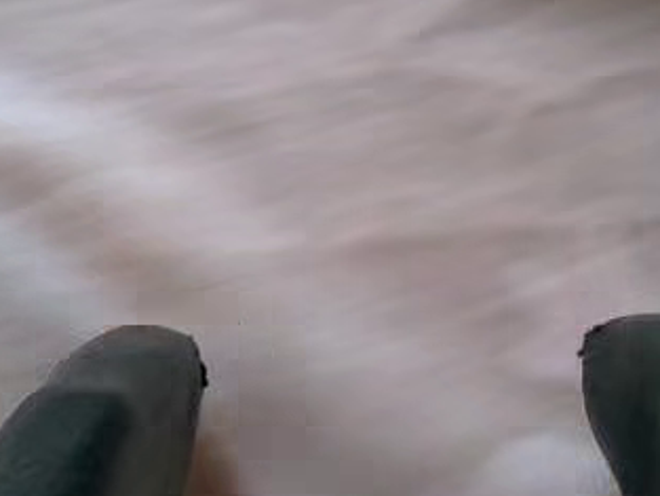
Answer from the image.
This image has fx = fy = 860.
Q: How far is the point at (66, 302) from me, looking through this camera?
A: 10.9 cm
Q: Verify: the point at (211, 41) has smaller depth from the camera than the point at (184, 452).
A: no
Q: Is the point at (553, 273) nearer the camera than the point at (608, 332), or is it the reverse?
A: the point at (608, 332)
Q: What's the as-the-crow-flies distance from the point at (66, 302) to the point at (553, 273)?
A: 7.0 cm
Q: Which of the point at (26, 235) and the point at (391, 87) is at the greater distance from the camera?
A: the point at (391, 87)
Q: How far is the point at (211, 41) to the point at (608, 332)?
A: 7.2 cm
